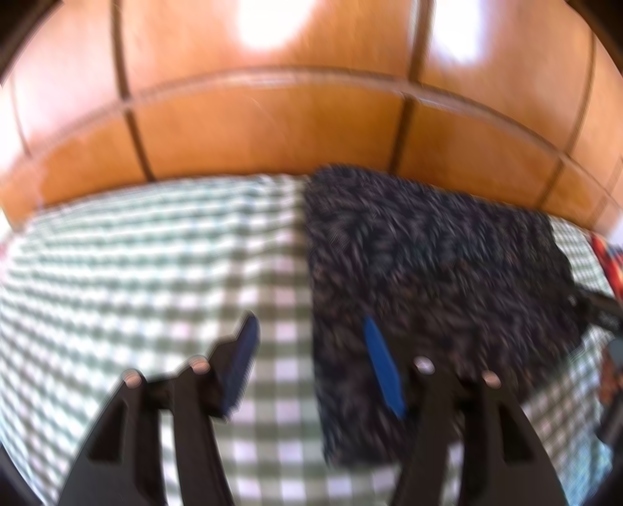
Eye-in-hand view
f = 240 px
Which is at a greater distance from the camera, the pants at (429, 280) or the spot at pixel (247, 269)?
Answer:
the spot at pixel (247, 269)
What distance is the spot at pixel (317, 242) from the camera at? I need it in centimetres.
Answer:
17.4 cm
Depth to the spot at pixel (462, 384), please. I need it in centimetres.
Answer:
6.8 cm
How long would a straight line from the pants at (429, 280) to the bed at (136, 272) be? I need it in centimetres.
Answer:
26.5 cm
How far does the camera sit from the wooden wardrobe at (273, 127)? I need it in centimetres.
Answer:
28.0 cm
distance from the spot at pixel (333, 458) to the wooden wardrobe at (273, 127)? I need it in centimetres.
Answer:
33.8 cm
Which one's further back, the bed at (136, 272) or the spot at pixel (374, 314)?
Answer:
the bed at (136, 272)
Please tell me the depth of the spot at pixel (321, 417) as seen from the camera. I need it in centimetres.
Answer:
10.7 cm
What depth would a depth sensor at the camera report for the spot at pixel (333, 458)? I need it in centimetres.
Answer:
8.7 cm
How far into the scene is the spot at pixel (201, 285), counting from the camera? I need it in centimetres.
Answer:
19.3 cm
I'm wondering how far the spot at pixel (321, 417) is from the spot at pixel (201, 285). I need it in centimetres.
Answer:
14.6 cm
